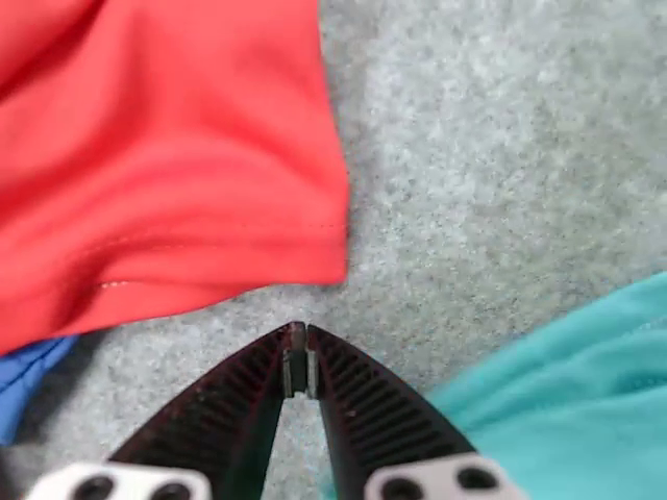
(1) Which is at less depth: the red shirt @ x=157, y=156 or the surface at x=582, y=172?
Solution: red shirt @ x=157, y=156
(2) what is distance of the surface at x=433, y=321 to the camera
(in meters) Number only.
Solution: 0.132
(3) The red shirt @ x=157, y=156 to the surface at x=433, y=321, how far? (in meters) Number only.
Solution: 0.083
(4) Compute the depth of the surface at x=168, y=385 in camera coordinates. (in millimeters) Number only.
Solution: 135
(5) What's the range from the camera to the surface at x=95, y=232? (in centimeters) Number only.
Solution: 10.5
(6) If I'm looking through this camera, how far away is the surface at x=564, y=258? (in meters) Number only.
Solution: 0.130
